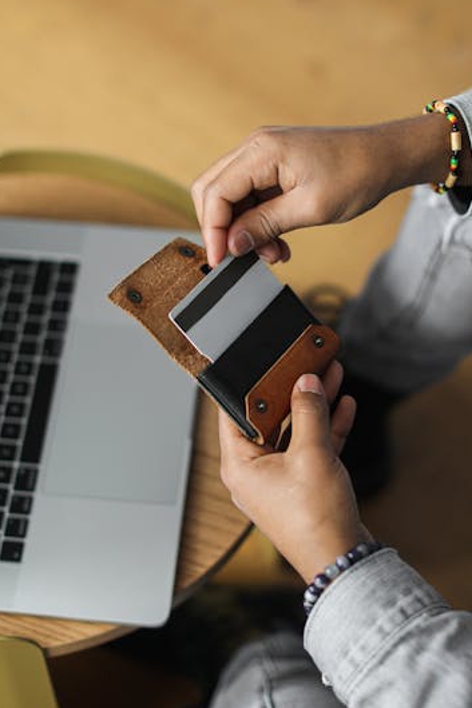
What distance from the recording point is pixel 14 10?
5.77 ft

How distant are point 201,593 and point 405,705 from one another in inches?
26.0

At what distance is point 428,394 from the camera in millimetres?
1495

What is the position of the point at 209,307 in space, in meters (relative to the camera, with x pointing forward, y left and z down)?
(0.75, 0.02, -0.04)

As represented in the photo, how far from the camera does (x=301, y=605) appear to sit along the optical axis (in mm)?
1269

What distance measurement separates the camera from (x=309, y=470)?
71 cm

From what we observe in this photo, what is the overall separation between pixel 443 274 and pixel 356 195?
289 mm

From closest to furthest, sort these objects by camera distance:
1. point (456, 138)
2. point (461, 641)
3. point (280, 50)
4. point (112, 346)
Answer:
1. point (461, 641)
2. point (456, 138)
3. point (112, 346)
4. point (280, 50)

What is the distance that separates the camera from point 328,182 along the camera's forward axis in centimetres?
77

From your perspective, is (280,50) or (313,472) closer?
(313,472)

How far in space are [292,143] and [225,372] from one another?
21 centimetres

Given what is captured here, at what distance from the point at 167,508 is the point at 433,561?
639 mm

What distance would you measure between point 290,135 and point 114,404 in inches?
14.0

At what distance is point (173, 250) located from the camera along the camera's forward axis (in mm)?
774

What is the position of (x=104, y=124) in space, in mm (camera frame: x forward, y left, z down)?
(1668, 260, -454)

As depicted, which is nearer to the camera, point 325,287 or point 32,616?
point 32,616

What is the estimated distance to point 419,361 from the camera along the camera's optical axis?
1180 millimetres

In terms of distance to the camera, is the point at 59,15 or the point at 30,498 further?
the point at 59,15

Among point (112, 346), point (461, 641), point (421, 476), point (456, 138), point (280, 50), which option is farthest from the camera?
point (280, 50)

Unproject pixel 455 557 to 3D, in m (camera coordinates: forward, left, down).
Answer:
(1.38, -0.35, 0.32)

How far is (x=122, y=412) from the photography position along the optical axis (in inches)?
36.7

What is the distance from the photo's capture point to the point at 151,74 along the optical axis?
1709 millimetres

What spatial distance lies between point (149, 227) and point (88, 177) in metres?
0.12
